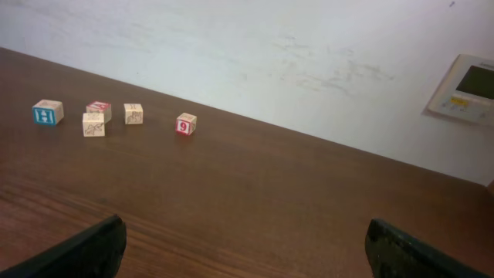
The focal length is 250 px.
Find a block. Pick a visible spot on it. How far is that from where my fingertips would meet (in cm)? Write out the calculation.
Where the fingertips would meet: pixel (244, 230), depth ≈ 9.5 cm
Block: pixel (49, 108), depth ≈ 40.3 cm
Forward = object depth - fingertip depth = 40.3 - 9.5 = 30.8 cm
Right of the fingertips ≈ -31.8 cm
Down from the fingertips ≈ -8.3 cm
Straight-line distance = sqrt(forward^2 + right^2 + down^2) = sqrt(30.8^2 + (-31.8)^2 + (-8.3)^2) = 45.0 cm
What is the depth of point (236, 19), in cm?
54.2
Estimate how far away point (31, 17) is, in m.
0.611
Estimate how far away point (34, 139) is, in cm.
37.4
